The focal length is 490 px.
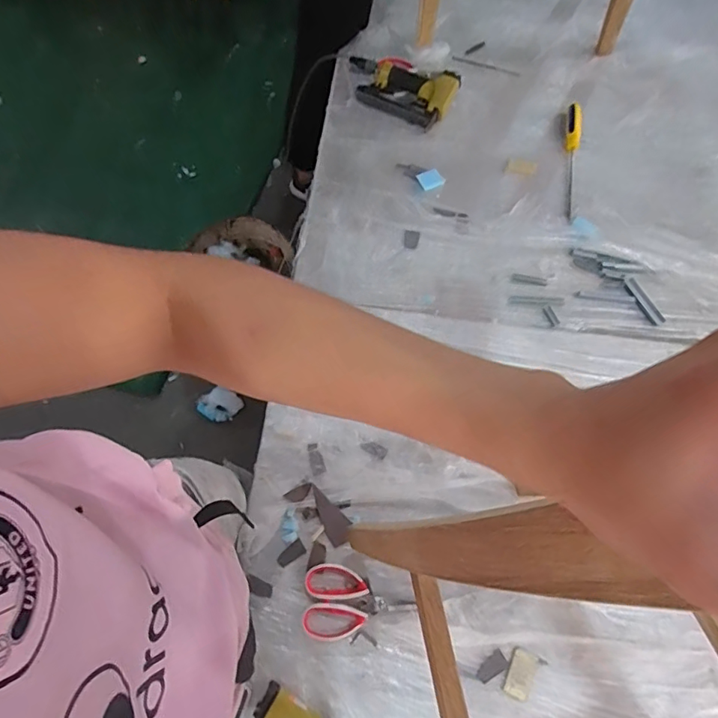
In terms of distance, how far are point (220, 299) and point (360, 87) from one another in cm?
98.1

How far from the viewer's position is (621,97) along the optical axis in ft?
3.63

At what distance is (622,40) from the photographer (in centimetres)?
114.4

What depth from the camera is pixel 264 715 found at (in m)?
0.65

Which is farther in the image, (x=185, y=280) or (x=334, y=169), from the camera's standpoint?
(x=334, y=169)

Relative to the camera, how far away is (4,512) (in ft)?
0.63

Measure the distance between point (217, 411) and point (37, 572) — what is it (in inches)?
49.45

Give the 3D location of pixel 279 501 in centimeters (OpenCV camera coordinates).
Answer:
(-12.6, 22.3, 77.6)

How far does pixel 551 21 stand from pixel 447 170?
55.8cm

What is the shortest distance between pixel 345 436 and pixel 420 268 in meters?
0.35

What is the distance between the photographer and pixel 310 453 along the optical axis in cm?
79.5

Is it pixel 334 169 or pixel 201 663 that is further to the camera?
pixel 334 169

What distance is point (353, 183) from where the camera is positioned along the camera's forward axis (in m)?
1.00

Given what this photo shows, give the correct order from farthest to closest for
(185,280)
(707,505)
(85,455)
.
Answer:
(85,455)
(185,280)
(707,505)

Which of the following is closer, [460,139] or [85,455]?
[85,455]

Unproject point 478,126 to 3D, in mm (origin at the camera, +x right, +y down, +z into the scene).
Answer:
(256, -498, 1055)

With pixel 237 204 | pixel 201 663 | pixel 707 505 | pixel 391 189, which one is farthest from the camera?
pixel 237 204

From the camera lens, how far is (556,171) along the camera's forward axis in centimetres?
101.7

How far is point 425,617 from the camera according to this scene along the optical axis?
470mm

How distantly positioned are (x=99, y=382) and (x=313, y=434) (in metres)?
0.56

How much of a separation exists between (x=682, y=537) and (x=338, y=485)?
2.191 ft

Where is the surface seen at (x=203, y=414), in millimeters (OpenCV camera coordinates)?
(-445, 160, 1413)

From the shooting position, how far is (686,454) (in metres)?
0.13
